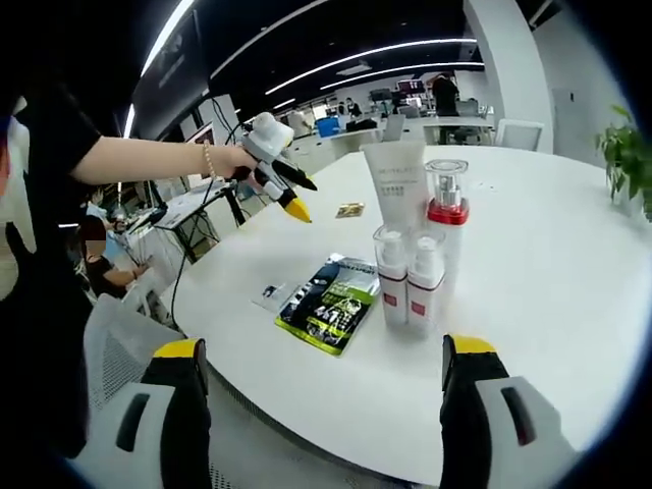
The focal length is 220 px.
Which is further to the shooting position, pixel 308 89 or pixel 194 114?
pixel 308 89

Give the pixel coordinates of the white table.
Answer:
(530, 306)

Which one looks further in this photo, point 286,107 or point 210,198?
point 286,107

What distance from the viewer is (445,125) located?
1750mm

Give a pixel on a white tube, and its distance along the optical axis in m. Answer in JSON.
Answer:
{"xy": [395, 188], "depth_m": 0.192}

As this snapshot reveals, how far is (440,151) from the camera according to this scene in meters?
0.80

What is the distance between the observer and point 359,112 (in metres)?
4.71

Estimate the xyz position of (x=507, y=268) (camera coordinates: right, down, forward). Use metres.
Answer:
(0.267, 0.034, 0.225)

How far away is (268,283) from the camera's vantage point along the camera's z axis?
0.37m

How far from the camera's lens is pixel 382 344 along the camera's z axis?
21.5cm

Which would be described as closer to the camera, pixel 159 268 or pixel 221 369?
pixel 221 369

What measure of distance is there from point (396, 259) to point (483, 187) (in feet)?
1.52

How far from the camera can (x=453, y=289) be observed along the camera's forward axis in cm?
19.7

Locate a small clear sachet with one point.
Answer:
[270, 295]

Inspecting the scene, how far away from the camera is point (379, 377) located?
0.18 m

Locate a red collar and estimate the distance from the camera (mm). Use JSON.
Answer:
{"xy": [445, 219], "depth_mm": 162}

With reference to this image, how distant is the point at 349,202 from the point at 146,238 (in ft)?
5.38

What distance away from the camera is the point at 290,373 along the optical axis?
214 millimetres

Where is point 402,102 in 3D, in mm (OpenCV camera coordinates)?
(1843, -3311, 3956)

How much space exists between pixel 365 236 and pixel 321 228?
0.388 feet

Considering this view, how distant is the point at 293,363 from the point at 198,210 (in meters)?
0.56

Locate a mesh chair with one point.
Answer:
(112,346)
